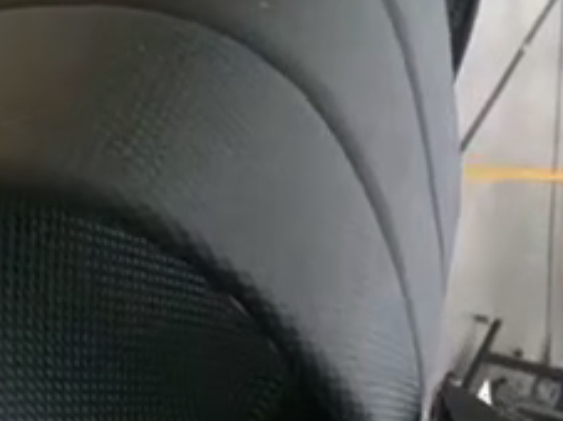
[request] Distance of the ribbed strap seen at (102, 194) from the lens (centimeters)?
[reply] 7.5
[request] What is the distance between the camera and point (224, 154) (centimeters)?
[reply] 8.3
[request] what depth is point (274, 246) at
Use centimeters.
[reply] 8.2
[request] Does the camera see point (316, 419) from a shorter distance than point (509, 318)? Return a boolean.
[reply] True
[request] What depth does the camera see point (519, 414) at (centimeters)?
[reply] 459.4
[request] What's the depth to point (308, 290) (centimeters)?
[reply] 8.4
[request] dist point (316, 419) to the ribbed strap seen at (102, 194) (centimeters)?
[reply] 3.5
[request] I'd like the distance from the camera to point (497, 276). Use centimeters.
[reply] 465.3
